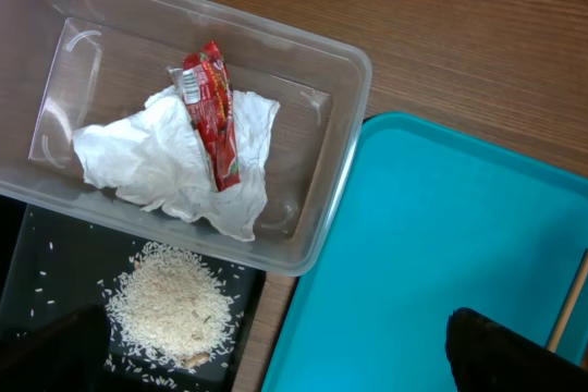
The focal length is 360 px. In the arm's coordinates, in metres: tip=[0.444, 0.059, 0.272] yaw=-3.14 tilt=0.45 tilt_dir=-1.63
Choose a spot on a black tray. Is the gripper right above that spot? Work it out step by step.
Black tray: at (35, 240)
Going straight down, the gripper lands at: (270, 226)
Offset right in the picture ≈ -0.245 m
Offset up in the picture ≈ -0.018 m
Picture right, in the arm's axes = (cos(yaw), sin(yaw)) = (cos(-3.14), sin(-3.14)) = (-1.000, -0.002)
Picture up, in the arm's axes = (-sin(yaw), cos(yaw)) = (0.002, -1.000)
Move = offset right × picture right + offset up × picture up = -0.245 × (-1.000, -0.002) + (-0.018) × (0.002, -1.000) = (0.245, 0.018) m
Goal = tip + move = (0.444, 0.059) + (0.245, 0.018) = (0.689, 0.077) m
Distance to move = √(0.245² + 0.018²) = 0.246 m
Lined up (within 0.02 m)? 0.246 ≥ 0.02, so no
